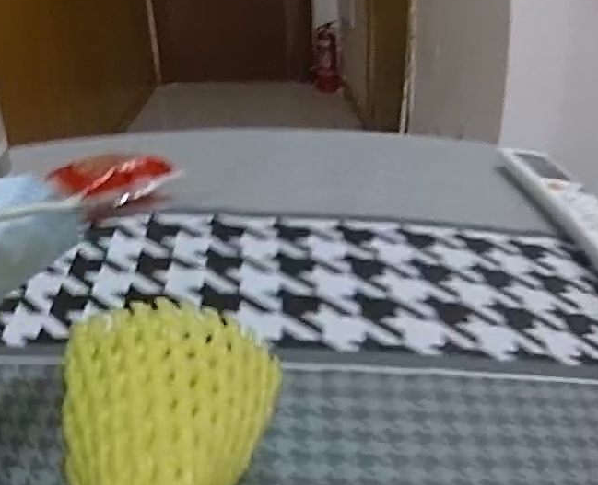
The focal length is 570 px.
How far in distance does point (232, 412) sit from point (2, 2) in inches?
68.25

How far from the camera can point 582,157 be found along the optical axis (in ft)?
4.13

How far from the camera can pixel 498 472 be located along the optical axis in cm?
18.0

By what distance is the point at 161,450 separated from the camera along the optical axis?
0.348 ft

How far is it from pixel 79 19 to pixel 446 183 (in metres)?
2.20

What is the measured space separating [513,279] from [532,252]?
0.04 meters

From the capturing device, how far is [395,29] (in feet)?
8.32

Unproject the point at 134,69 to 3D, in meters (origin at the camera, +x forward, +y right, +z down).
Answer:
(3.057, -0.861, -1.028)

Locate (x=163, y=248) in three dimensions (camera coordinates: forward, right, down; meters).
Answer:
(0.296, -0.071, 0.002)

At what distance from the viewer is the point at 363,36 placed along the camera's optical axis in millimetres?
2774

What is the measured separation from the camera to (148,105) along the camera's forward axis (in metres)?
3.31

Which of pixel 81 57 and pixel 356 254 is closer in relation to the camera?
pixel 356 254

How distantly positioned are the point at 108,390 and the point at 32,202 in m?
0.06

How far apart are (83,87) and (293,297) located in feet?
7.21

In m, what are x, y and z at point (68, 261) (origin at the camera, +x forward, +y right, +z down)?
(0.284, -0.121, 0.008)

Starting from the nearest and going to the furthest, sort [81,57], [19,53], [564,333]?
[564,333]
[19,53]
[81,57]

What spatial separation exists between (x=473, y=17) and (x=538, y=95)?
0.29 metres

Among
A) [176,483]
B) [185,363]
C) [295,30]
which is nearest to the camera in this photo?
[176,483]

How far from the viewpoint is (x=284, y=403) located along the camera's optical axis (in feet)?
0.66

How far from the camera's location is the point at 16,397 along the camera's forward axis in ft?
0.64

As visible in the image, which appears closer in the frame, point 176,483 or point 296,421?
point 176,483

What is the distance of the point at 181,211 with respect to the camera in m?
0.33
